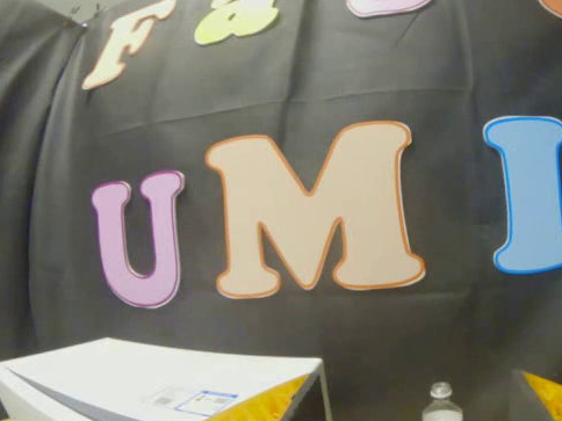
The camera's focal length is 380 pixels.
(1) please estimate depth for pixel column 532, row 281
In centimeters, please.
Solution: 49.7 centimeters or so.
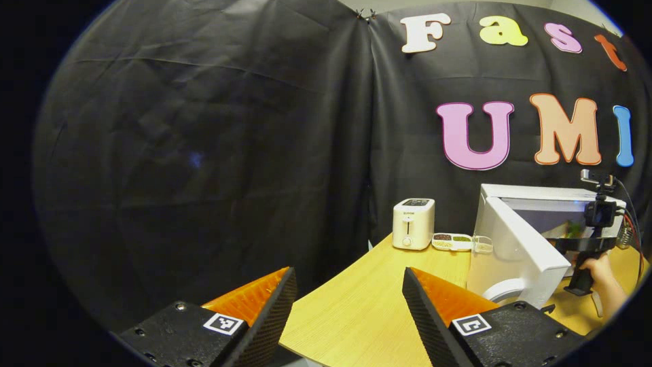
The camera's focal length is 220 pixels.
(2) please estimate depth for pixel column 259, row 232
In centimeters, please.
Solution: 54.1 centimeters or so.
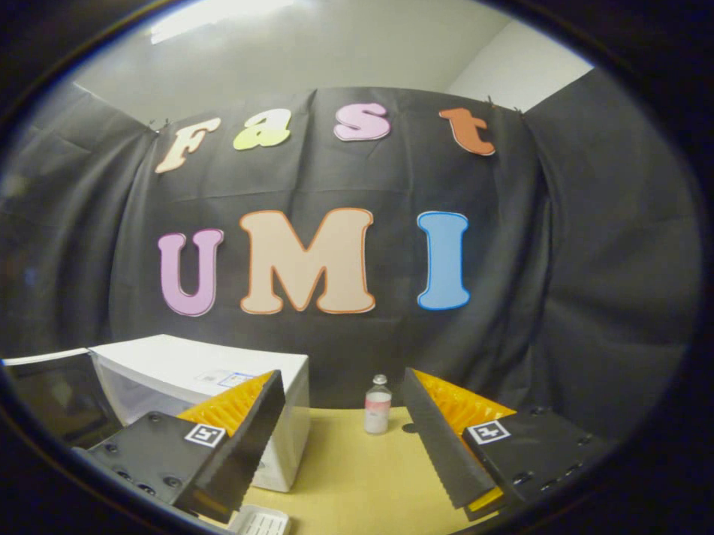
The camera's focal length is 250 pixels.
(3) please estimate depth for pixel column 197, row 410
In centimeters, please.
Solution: 7.8 centimeters or so.
